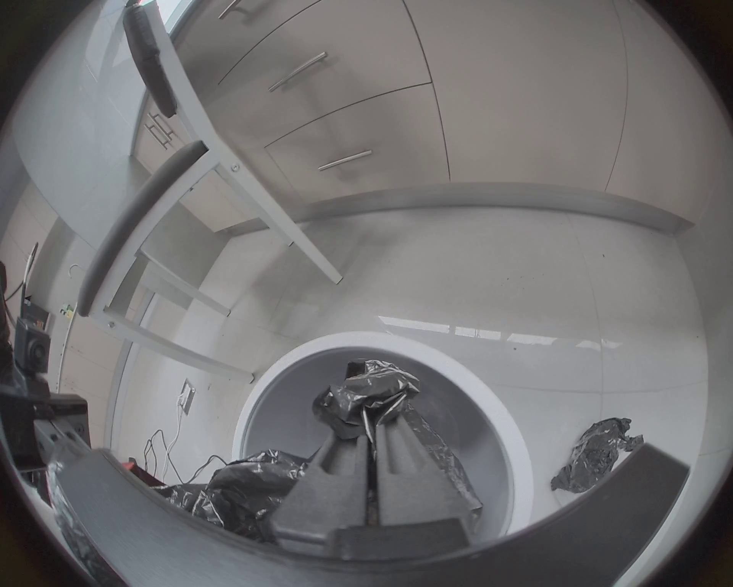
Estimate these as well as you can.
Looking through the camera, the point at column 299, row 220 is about 797mm away.
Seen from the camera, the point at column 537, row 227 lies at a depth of 383mm.
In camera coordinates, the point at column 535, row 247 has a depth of 363mm.
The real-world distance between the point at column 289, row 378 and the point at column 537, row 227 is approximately 593mm.
